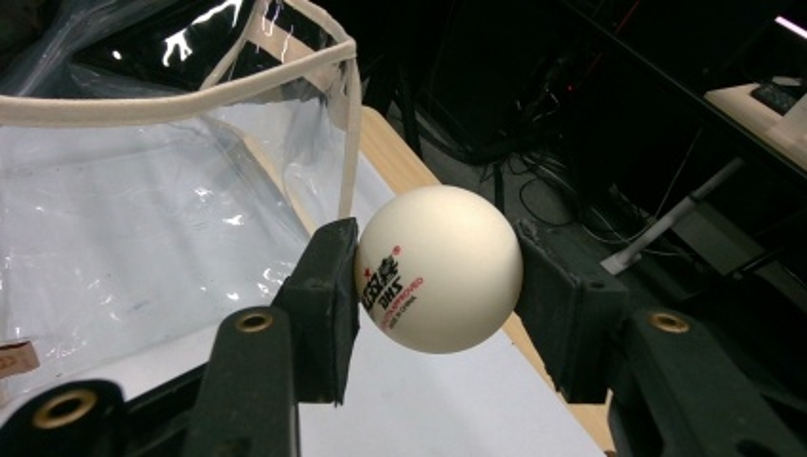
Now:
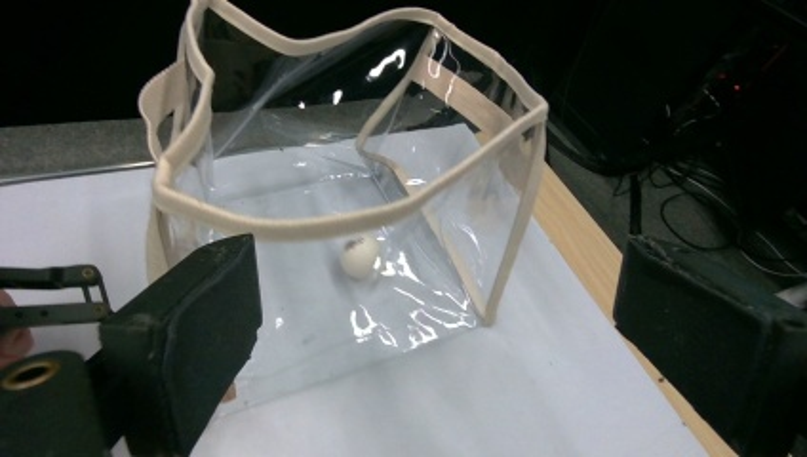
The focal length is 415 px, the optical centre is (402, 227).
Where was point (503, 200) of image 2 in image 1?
[335, 146]
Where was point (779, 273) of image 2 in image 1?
[609, 241]
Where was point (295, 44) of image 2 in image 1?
out of view
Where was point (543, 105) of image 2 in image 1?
[351, 41]
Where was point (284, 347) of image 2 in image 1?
[110, 313]
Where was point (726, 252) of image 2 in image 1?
[571, 226]
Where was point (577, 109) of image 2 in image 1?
[443, 104]
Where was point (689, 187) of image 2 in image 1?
[541, 173]
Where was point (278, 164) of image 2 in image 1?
[105, 130]
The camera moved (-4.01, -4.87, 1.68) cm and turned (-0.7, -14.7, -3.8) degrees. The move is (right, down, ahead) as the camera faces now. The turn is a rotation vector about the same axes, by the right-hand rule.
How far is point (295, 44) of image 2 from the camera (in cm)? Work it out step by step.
In image 1: out of view, so can't triangulate
Depth by eye ≈ 27.3 cm
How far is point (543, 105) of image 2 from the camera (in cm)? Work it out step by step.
In image 1: (351, 41)
Lens distortion: small
Corrected for the turn = (351, 41) rotated by (0.7, 14.7, 3.8) degrees = (471, 34)
Parallax in x = 471 − 543 = -72 px
Pixels from centre = 471 − 402 = 69 px
Depth = (focal length × move right − pixels from centre × move ahead) ÷ parallax = (415 × (-4.01) − 69 × 1.68) ÷ (-72) = (-1664.15 − 115.92) ÷ (-72) = -1780.07 ÷ (-72) = 24.7 cm
